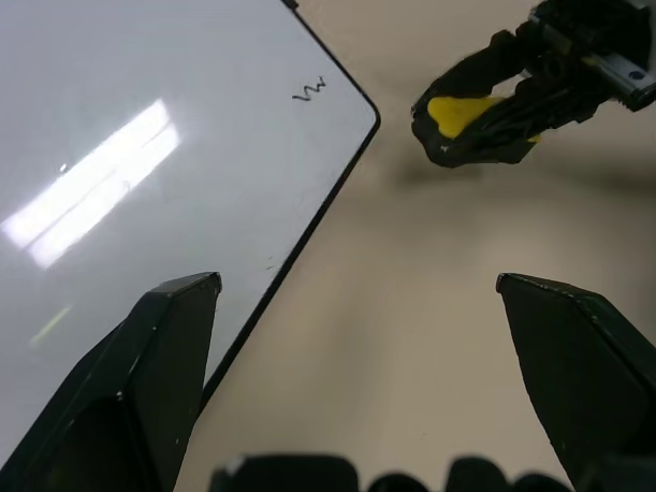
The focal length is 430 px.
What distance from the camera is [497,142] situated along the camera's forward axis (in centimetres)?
20.8

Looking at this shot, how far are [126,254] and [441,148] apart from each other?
150 millimetres

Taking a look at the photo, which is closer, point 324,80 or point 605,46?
point 605,46

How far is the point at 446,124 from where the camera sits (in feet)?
0.688

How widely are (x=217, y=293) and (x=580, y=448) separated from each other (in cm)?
8.2

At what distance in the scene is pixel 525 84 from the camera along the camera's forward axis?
217mm

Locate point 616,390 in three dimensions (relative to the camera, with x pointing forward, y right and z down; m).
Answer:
(0.064, 0.044, 0.022)

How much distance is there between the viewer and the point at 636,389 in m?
0.061

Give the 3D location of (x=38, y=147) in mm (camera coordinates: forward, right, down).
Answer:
(157, -109, -37)

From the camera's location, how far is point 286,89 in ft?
0.824

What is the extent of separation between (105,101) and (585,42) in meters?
0.212

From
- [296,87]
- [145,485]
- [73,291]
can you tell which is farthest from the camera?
[296,87]

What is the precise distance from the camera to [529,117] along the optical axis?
20.1cm

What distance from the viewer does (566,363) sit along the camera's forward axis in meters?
0.076

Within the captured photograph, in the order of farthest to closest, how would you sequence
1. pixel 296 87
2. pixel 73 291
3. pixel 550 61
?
pixel 296 87
pixel 550 61
pixel 73 291

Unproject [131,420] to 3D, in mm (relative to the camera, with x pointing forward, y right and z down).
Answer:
(60, -28, 25)

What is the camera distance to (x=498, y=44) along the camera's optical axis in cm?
22.1

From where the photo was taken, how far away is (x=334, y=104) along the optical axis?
274mm

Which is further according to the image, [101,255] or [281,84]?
[281,84]

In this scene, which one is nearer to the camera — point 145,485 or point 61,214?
point 145,485

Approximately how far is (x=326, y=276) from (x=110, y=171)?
11.3cm

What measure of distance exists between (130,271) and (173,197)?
0.128ft

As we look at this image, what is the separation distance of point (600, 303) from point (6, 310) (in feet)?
0.550
